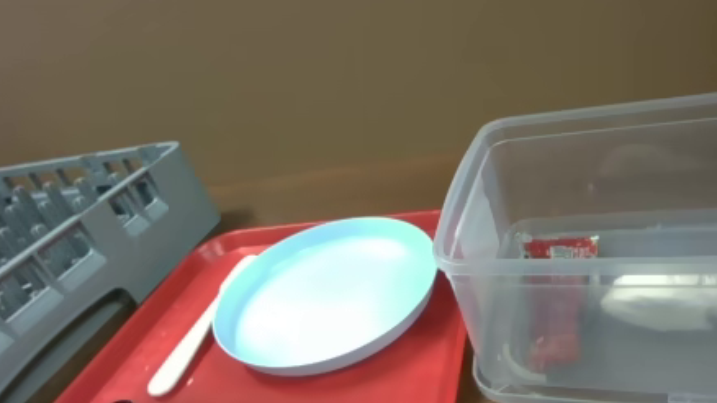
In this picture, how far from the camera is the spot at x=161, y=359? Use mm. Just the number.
424
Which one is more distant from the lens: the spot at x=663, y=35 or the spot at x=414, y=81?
spot at x=414, y=81
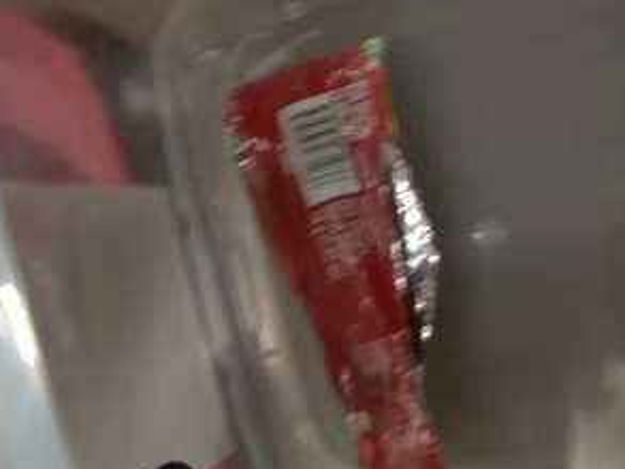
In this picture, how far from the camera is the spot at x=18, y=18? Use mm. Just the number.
196
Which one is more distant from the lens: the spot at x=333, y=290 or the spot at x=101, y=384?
spot at x=333, y=290
